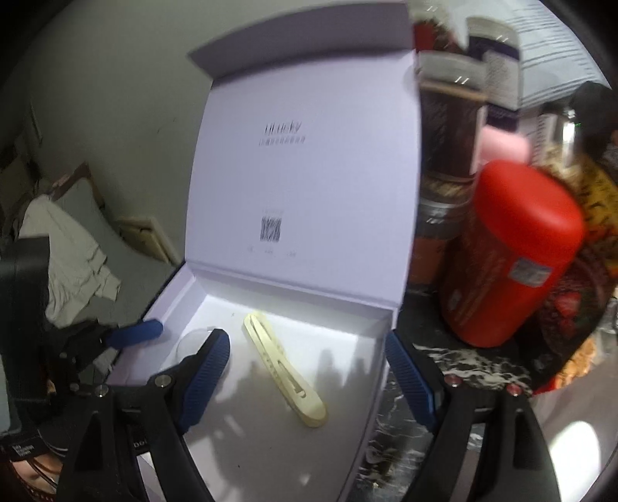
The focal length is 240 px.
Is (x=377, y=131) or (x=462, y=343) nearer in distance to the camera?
(x=377, y=131)

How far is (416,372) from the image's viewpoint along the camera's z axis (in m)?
0.078

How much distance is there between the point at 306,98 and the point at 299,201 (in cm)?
9.5

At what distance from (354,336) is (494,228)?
0.152 metres

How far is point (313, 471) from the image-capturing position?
0.134m

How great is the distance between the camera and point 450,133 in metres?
0.132

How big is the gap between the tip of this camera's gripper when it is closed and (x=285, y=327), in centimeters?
10.7

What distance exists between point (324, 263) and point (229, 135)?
0.156 metres

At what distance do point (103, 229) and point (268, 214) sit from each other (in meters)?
0.831

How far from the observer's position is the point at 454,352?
0.185m

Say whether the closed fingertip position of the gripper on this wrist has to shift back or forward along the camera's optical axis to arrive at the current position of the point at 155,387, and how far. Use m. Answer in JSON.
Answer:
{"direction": "back", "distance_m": 0.066}

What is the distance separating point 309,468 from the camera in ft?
0.447

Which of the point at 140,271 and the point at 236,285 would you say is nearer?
the point at 236,285

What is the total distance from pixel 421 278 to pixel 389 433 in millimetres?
152

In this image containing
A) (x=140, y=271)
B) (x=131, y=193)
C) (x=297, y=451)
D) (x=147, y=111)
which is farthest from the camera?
(x=140, y=271)

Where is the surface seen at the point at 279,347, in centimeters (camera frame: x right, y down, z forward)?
(-2.4, 7.1, 20.1)

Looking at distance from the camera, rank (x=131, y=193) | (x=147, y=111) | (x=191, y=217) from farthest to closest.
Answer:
(x=131, y=193)
(x=147, y=111)
(x=191, y=217)

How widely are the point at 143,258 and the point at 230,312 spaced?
730mm

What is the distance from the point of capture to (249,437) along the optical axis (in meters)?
0.160

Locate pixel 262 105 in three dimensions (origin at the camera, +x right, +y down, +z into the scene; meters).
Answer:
(-0.041, -0.151, 0.182)

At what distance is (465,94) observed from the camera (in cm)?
10.5

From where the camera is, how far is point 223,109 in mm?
200

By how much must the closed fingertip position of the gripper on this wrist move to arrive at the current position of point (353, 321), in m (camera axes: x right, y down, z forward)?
(0.039, 0.010, 0.068)

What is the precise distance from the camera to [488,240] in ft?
0.408

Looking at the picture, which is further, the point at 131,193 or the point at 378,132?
the point at 131,193

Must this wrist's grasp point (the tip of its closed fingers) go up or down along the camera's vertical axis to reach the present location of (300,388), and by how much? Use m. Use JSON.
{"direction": "down", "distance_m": 0.057}

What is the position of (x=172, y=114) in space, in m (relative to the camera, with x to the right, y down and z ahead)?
(-0.286, -0.326, 0.369)
